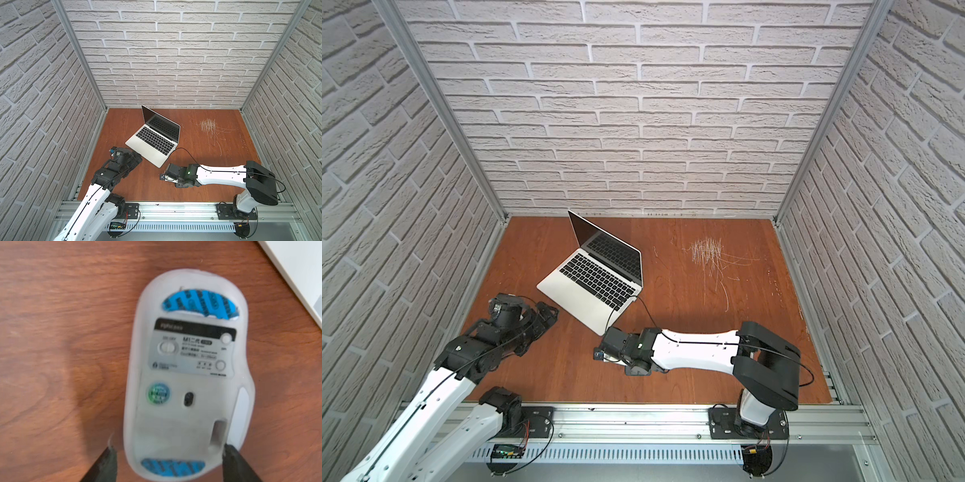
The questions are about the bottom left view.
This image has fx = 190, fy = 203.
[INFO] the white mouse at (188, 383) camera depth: 4 inches
